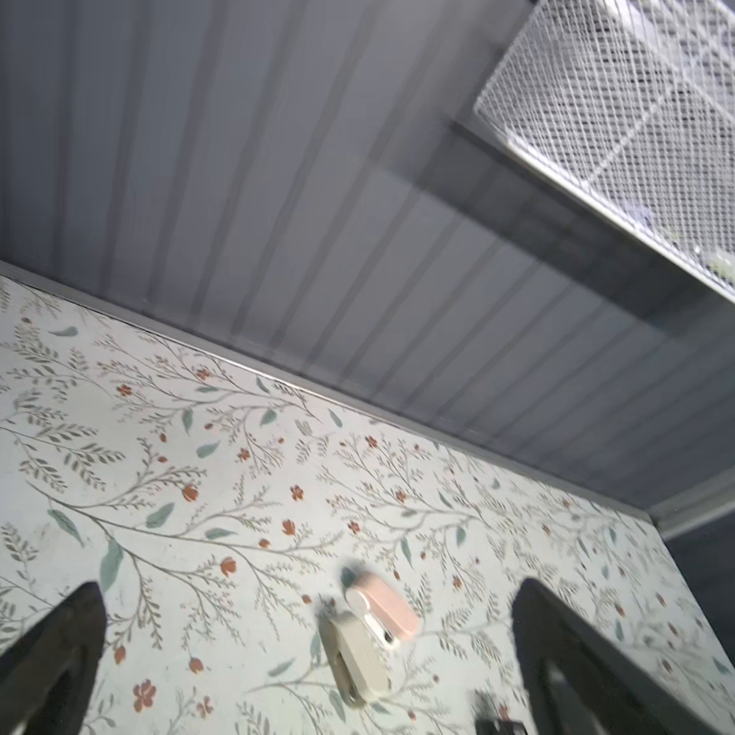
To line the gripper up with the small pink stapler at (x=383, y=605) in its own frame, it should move 7.3 centimetres to the right and 26.8 centimetres down.
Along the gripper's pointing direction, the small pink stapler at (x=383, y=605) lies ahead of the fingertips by 18.7 centimetres.
